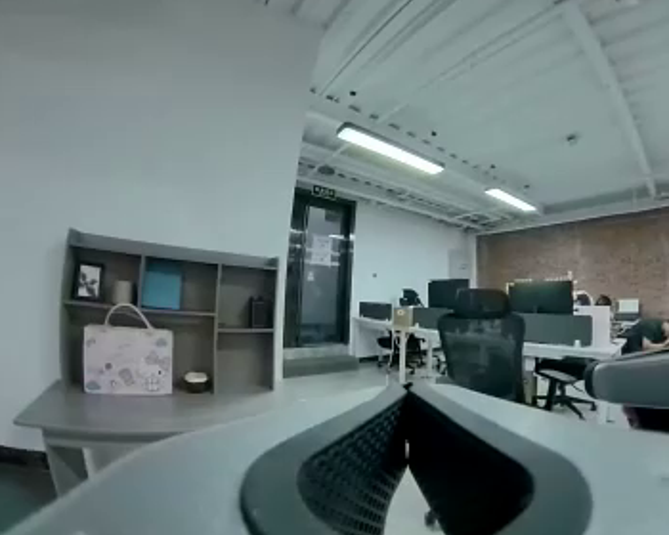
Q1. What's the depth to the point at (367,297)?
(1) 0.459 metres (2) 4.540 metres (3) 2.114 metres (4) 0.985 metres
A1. 2

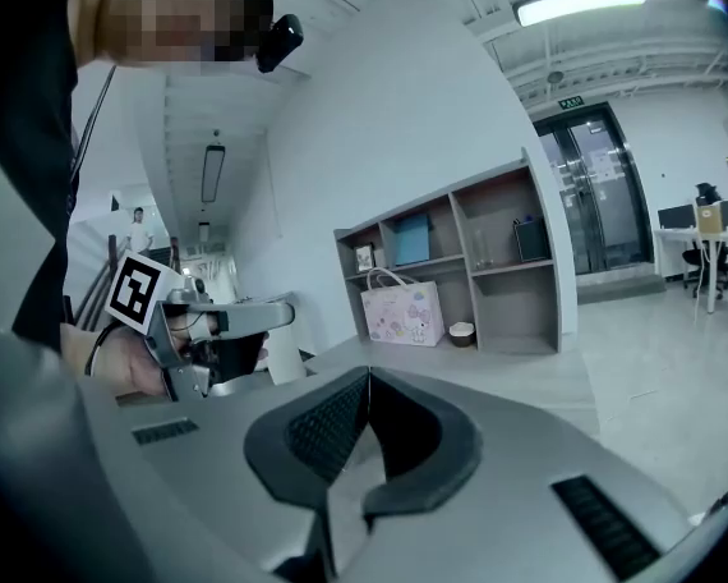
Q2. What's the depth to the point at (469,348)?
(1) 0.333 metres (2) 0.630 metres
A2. 2

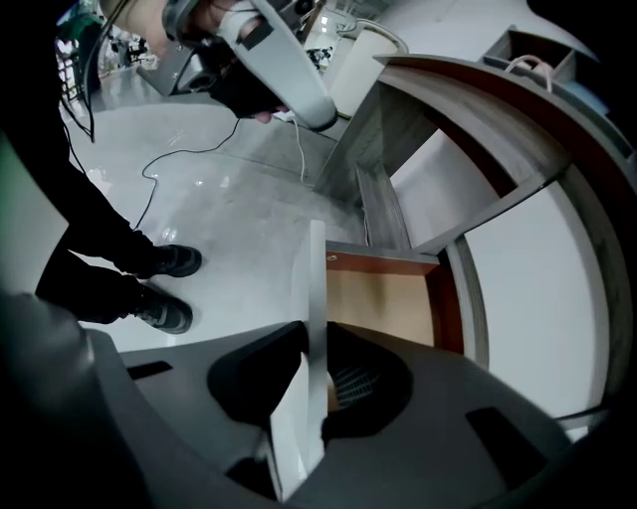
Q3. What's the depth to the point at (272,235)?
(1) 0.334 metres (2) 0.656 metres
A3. 2

